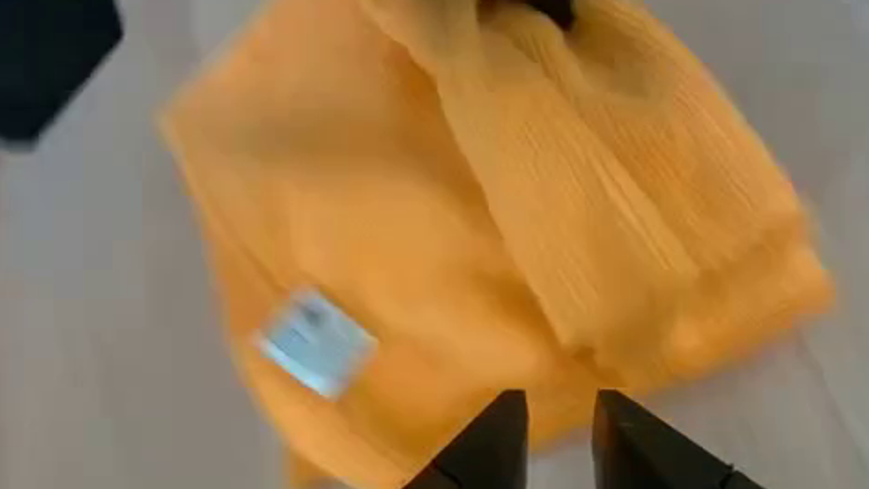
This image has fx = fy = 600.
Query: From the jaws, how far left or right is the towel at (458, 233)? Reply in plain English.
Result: Relative to the jaws, the side-to-side position of the towel at (458, 233) is 2.1 cm left.
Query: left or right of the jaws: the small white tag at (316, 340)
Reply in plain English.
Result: The small white tag at (316, 340) lies to the gripper's left.
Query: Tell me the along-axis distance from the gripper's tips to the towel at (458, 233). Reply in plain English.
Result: Depth-wise, along the approach, the towel at (458, 233) lies in front of the fingers by 5.7 cm.
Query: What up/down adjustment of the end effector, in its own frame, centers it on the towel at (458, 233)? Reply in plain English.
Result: The gripper's vertical error to the towel at (458, 233), expressed in its own frame, is 2.2 cm up.
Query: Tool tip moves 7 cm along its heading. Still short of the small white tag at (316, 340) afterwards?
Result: No.
